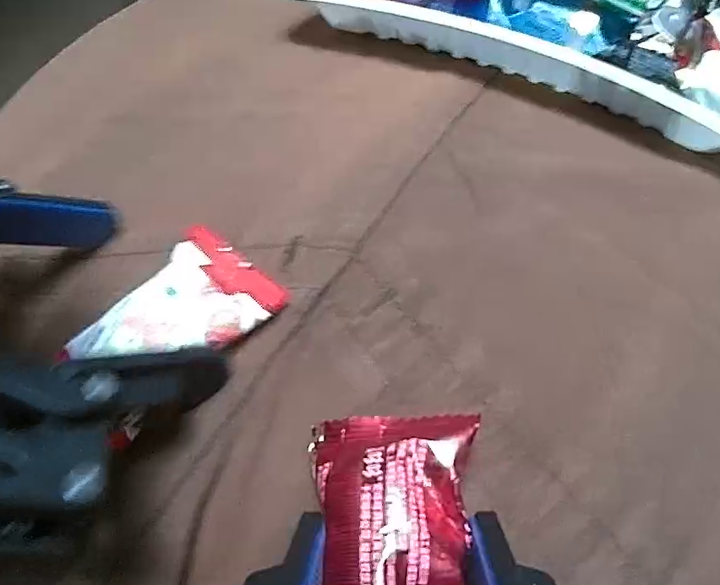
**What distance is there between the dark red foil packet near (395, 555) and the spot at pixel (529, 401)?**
2.7 inches.

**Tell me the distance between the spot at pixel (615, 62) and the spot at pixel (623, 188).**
3.0 inches.

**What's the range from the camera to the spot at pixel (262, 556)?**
4.6 inches.

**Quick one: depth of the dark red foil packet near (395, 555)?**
3.6 inches.

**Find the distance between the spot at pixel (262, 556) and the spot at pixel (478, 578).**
2.4 inches.

